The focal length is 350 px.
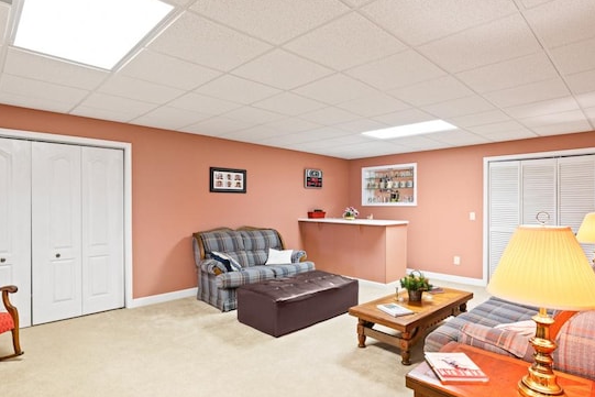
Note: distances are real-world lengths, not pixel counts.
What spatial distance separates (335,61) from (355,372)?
2.38 meters

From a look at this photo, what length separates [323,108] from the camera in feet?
12.3

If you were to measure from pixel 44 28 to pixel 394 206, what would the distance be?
598 cm

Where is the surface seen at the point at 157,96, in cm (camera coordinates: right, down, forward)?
(-133, -98, 345)

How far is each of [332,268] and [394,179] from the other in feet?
7.45

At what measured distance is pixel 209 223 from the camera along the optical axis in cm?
538

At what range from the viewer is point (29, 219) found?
12.9 ft

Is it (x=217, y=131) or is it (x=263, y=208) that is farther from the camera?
(x=263, y=208)

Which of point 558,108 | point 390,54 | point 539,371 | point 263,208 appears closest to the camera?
point 539,371

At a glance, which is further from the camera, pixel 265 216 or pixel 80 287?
pixel 265 216

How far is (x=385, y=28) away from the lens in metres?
2.07

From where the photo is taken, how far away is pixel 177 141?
5.07 meters

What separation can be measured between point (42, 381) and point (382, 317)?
267cm

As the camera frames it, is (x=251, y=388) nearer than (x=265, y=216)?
Yes

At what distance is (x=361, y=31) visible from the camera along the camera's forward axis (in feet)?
6.93

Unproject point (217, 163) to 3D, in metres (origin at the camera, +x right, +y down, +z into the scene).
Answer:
(-1.24, -0.54, 5.48)

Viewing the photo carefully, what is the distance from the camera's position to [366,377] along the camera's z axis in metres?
2.58

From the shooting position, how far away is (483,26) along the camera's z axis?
201 centimetres

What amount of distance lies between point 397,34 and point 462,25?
0.37m

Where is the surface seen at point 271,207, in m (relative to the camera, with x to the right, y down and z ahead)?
(-0.46, 0.16, 6.19)

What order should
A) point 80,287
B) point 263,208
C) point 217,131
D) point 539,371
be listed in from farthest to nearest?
point 263,208 → point 217,131 → point 80,287 → point 539,371

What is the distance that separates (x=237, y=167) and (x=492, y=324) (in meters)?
4.30

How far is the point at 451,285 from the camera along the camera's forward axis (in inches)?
225
